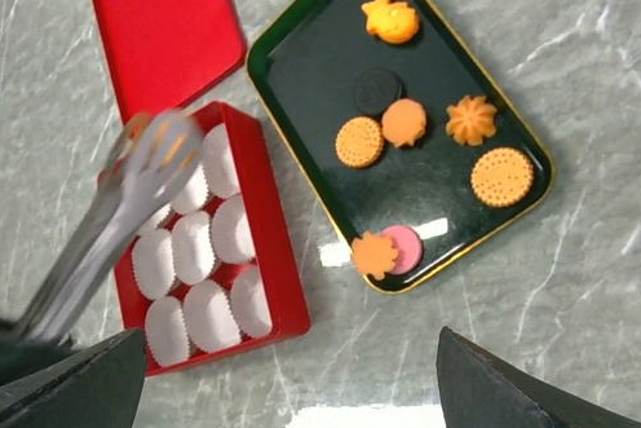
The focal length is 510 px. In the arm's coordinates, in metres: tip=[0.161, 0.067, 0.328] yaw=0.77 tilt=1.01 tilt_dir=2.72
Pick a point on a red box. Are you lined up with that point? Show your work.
Red box: pixel (274, 261)
Spot straight below the gripper: (499, 311)
Error right in the picture: about -0.199 m
Error up in the picture: about 0.046 m
Picture right, in the arm's axes = (cos(yaw), sin(yaw)) = (cos(0.77), sin(0.77)) = (0.718, 0.696)
Picture up, in the arm's axes = (-sin(yaw), cos(yaw)) = (-0.696, 0.718)
Move = error right * picture right + error up * picture up = -0.199 * (0.718, 0.696) + 0.046 * (-0.696, 0.718) = (-0.175, -0.105) m
Target = tip + move = (0.161, 0.067) + (-0.175, -0.105) = (-0.014, -0.038) m
Distance to move = sqrt((-0.175)^2 + (-0.105)^2) = 0.204 m
Lined up (within 0.02 m)? 0.204 >= 0.02, so no
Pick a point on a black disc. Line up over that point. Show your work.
Black disc: pixel (378, 88)
Spot straight below the gripper: (499, 311)
Error right in the picture: about -0.104 m
Error up in the picture: about 0.209 m
Picture right, in the arm's axes = (cos(yaw), sin(yaw)) = (cos(0.77), sin(0.77)) = (0.718, 0.696)
Picture up, in the arm's axes = (-sin(yaw), cos(yaw)) = (-0.696, 0.718)
Move = error right * picture right + error up * picture up = -0.104 * (0.718, 0.696) + 0.209 * (-0.696, 0.718) = (-0.220, 0.078) m
Target = tip + move = (0.161, 0.067) + (-0.220, 0.078) = (-0.059, 0.145) m
Distance to move = sqrt((-0.220)^2 + 0.078^2) = 0.233 m
Lined up before moving (within 0.02 m)? 0.233 >= 0.02, so no
